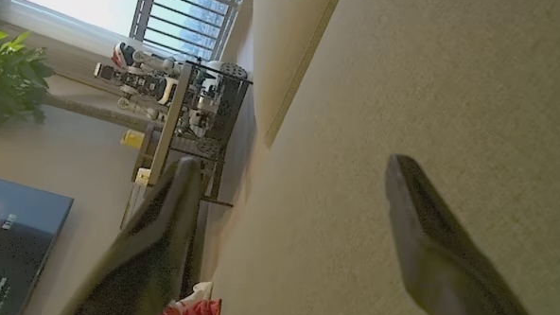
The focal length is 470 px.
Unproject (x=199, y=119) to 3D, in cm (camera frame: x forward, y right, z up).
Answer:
(344.3, -59.6, 27.7)

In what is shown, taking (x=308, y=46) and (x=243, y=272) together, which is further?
(x=308, y=46)

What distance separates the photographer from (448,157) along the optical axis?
21.2 cm

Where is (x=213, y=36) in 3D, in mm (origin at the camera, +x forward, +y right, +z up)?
(4471, -645, 1168)

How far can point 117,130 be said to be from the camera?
3988 mm

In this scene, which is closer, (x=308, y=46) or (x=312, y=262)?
(x=312, y=262)

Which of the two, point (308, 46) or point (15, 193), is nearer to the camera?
point (308, 46)

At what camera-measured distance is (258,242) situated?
1.481ft

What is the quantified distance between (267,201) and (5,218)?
306.6 cm

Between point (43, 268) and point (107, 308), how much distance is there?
10.437 feet

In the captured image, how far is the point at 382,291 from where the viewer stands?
0.778 feet

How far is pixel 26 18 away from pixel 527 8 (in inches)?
187.90

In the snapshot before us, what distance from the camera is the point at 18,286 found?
271.2 centimetres

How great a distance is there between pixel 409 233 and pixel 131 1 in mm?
4647

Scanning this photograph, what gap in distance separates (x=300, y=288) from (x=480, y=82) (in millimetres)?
192

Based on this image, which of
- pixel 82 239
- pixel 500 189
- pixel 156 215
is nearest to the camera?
pixel 156 215

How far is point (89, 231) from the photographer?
321.5 centimetres

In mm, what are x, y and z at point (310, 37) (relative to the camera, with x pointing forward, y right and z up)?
(691, 46, 179)

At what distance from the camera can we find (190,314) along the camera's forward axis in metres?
0.545

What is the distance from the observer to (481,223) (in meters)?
0.188

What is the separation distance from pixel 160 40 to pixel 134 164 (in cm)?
137.5

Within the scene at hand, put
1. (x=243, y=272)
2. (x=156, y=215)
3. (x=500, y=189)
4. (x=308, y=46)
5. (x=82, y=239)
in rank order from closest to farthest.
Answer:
(x=156, y=215)
(x=500, y=189)
(x=243, y=272)
(x=308, y=46)
(x=82, y=239)

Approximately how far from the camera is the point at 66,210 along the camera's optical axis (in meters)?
3.189
